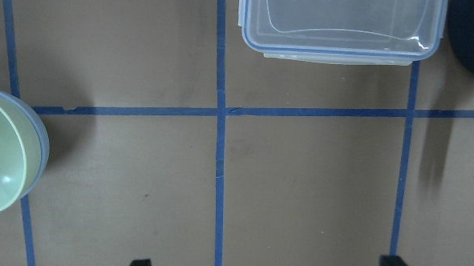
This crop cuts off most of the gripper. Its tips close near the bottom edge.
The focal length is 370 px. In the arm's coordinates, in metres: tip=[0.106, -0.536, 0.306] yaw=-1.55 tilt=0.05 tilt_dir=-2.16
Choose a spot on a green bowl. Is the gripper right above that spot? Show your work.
Green bowl: at (10, 163)
Where the gripper would land: (235, 143)
Gap right in the picture ≈ -0.271 m
Gap up in the picture ≈ -0.013 m
Picture right, in the arm's axes = (cos(yaw), sin(yaw)) = (cos(-1.55), sin(-1.55)) = (0.021, -1.000)
Picture up, in the arm's axes = (-sin(yaw), cos(yaw)) = (1.000, 0.021)
Move = gap right * picture right + gap up * picture up = -0.271 * (0.021, -1.000) + (-0.013) * (1.000, 0.021) = (-0.019, 0.271) m
Goal = tip + move = (0.106, -0.536) + (-0.019, 0.271) = (0.087, -0.265) m
Length of the move = sqrt((-0.019)^2 + 0.271^2) = 0.272 m
Lined up (within 0.02 m)? 0.272 >= 0.02, so no
